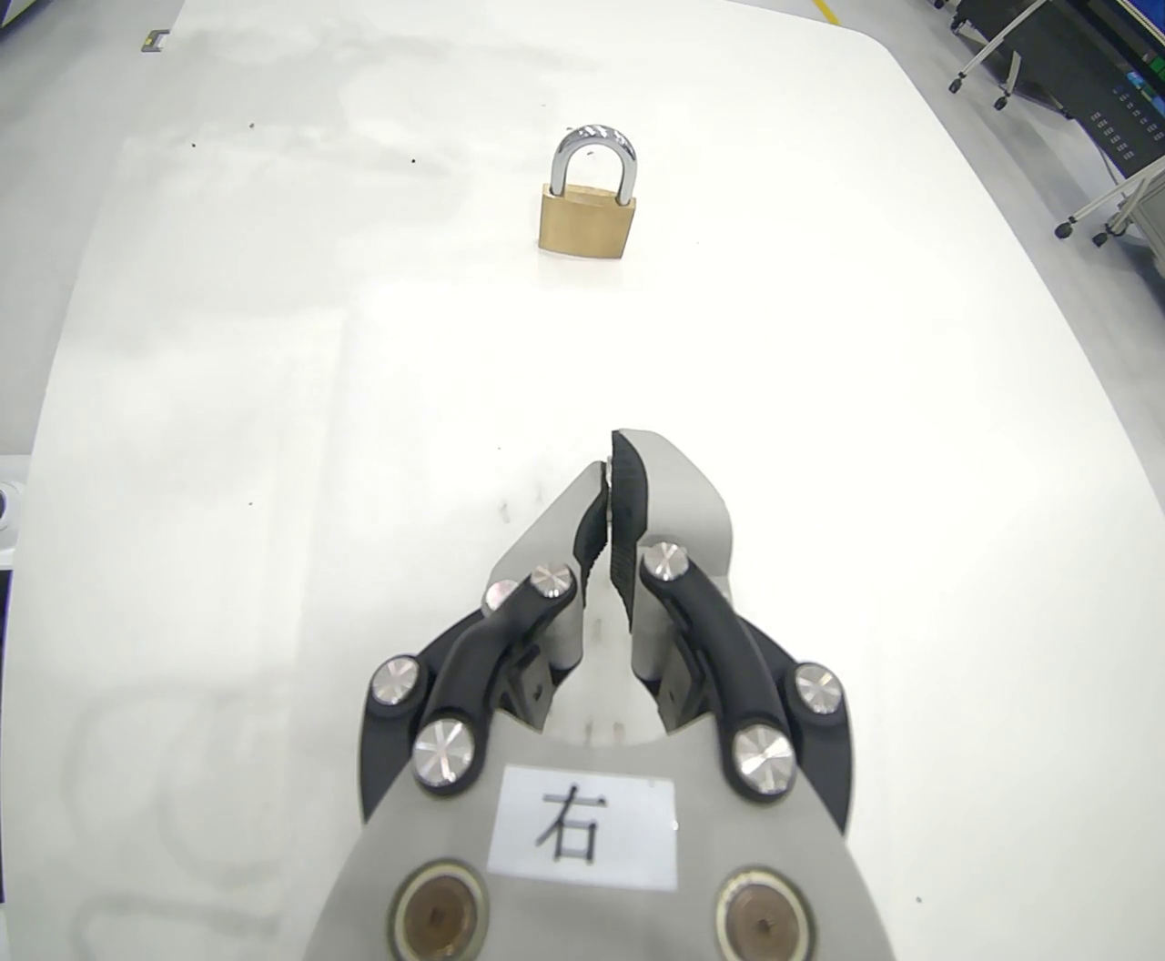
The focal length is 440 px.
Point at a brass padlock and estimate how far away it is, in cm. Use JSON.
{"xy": [584, 221], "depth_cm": 21.1}
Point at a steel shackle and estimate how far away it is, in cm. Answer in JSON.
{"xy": [588, 135], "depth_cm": 17.5}
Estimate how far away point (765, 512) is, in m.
0.192
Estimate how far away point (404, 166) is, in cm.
23.2
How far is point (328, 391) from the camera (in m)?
0.178
